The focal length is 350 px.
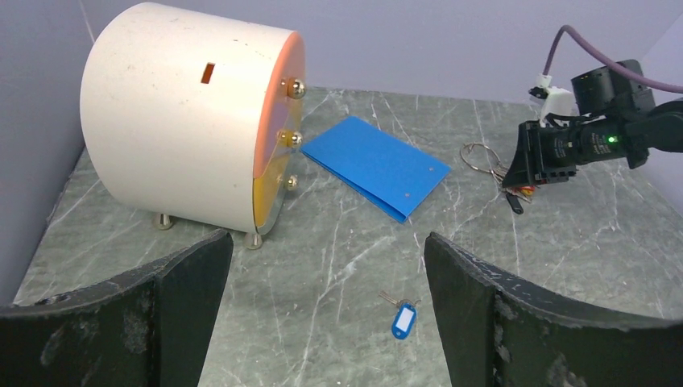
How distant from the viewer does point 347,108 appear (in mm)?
729

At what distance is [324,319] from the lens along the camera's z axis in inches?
16.97

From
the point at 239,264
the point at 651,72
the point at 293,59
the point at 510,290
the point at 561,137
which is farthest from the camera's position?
the point at 651,72

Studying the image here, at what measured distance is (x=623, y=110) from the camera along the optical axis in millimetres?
423

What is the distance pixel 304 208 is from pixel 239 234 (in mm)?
105

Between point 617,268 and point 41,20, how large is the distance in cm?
95.4

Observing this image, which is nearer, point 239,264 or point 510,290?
point 510,290

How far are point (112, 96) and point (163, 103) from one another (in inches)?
1.83

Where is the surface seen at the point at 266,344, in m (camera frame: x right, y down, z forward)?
(-0.085, 0.172, 0.401)

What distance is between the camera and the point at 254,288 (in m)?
0.441

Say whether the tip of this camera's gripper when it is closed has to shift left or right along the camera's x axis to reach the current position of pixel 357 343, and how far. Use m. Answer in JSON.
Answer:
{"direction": "right", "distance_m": 0.026}

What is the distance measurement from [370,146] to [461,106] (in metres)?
0.308

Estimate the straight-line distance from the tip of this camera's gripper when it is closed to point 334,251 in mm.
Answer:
355

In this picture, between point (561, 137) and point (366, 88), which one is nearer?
point (561, 137)

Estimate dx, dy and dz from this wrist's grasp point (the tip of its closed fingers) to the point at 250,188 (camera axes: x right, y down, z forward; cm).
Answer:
(-8.0, -2.5, 18.6)

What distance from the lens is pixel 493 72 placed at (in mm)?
802

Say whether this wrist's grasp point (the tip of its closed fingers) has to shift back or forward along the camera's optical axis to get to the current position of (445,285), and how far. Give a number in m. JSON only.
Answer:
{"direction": "back", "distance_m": 0.032}

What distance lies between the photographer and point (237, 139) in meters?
0.313

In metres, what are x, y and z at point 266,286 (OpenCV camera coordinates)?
(-0.095, 0.116, 0.445)

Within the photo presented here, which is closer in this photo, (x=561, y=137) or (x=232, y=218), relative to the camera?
(x=232, y=218)

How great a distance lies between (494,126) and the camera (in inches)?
30.89

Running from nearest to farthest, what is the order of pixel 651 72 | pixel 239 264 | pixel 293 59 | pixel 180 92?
pixel 180 92 → pixel 293 59 → pixel 239 264 → pixel 651 72

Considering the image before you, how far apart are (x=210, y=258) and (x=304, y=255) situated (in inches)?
14.31

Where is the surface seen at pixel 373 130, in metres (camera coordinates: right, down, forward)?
(0.064, -0.128, 0.683)

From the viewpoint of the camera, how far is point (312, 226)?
1.699 ft

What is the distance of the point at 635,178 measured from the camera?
0.755 meters

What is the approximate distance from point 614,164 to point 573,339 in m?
0.932
